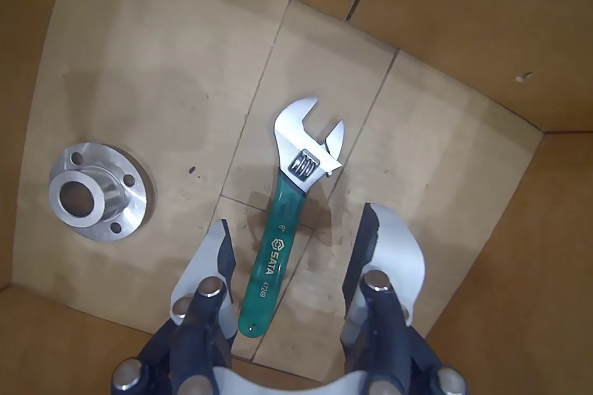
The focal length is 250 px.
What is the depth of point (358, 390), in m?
0.058
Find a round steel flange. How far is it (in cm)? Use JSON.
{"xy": [98, 193], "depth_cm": 12.2}
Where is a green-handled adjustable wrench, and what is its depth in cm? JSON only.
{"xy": [306, 159], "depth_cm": 13.9}
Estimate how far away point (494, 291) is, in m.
0.146
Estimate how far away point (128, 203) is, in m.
0.140
